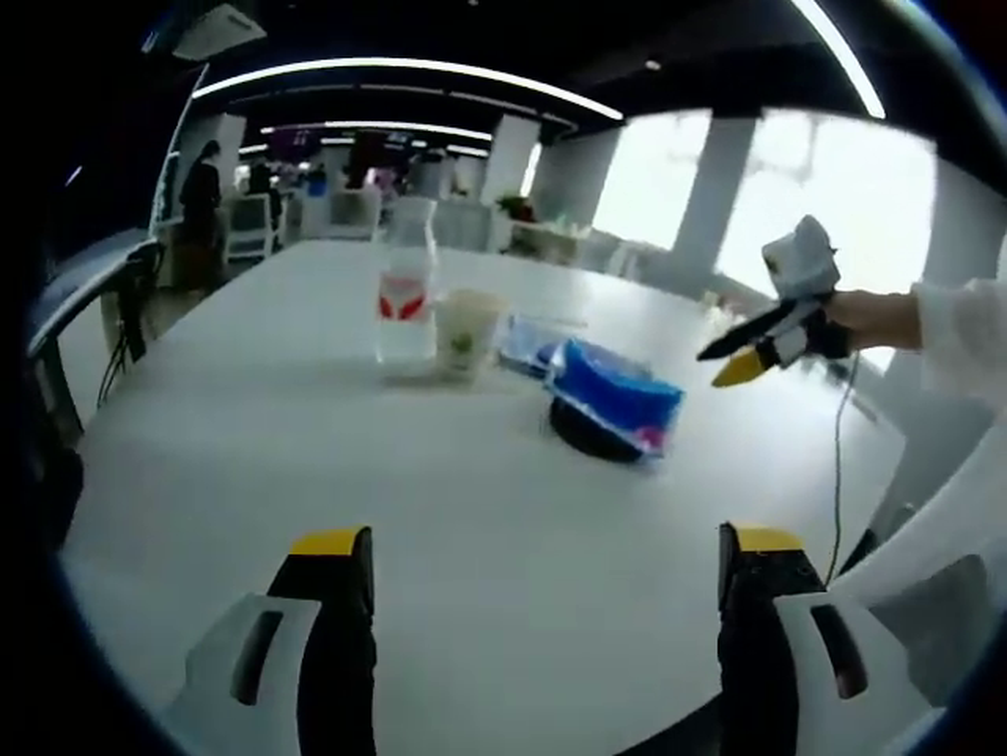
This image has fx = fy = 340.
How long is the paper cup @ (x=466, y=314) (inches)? 3.8
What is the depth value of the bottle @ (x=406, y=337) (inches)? 11.9
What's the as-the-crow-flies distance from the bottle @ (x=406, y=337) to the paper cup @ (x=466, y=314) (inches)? 2.5
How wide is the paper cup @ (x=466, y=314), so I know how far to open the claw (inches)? 2.2
